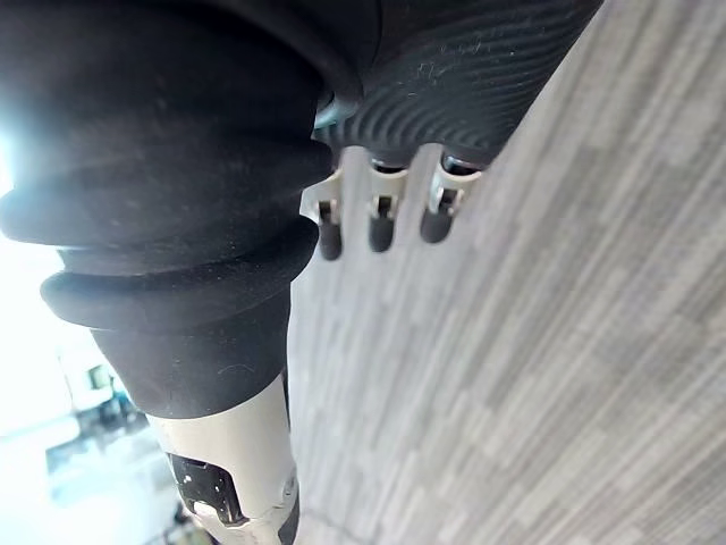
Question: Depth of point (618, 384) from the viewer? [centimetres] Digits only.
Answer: 48.2

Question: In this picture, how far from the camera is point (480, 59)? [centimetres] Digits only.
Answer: 6.9

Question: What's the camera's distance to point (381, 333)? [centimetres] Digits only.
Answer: 87.5

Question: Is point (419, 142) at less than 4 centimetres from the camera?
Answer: no

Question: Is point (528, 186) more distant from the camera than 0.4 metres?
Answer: yes

